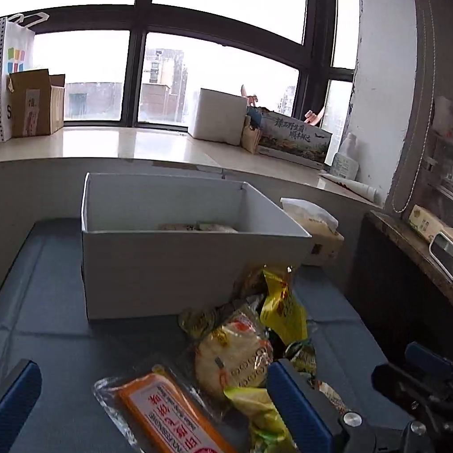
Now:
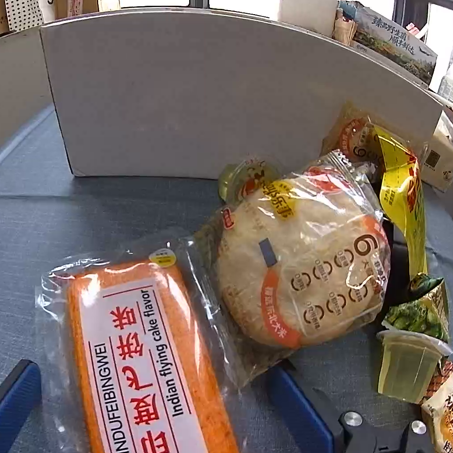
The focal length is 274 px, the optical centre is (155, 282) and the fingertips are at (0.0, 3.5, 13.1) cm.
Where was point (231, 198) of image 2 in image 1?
[189, 329]
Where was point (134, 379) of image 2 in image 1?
[171, 421]
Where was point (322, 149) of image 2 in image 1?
[233, 288]
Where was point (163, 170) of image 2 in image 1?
[142, 314]
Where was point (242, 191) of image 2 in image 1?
[196, 328]
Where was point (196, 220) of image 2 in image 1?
[169, 346]
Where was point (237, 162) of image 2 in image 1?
[188, 308]
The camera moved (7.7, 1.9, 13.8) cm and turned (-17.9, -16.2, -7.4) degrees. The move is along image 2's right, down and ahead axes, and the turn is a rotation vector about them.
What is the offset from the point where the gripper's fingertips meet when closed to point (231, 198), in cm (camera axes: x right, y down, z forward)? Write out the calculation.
In image 1: (189, 329)
Lens distortion: too large to triangulate
Depth by eye ≈ 14.8 cm
Right of the camera ≈ 4.4 cm
Down from the camera ≈ -4.8 cm
Offset = (right, down, depth) - fingertips = (4.4, -4.8, 14.8) - (0.0, 3.5, 13.1) = (4.4, -8.3, 1.7) cm
Between the fingers? no
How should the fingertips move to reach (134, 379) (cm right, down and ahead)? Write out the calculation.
In image 1: (171, 421)
Lens distortion: noticeable, but triangulation still works here
Without the rotation = (171, 421) rotated by (17.9, 16.2, 7.4) degrees = (235, 335)
Parallax in x = 235 - 134 = 101 px
Pixels from centre = 235 - 155 = 80 px
Depth = (focal length · move right - pixels from centre · move ahead) / parallax = (274 · 7.7 - 80 · 13.8) / 101 = (2109.8 - 1104) / 101 = 1005.8 / 101 = 10.0 cm
Right of the camera ≈ -0.8 cm
Down from the camera ≈ 3.7 cm
Offset = (right, down, depth) - fingertips = (-0.8, 3.7, 10.0) - (0.0, 3.5, 13.1) = (-0.8, 0.2, -3.1) cm
Between the fingers? maybe
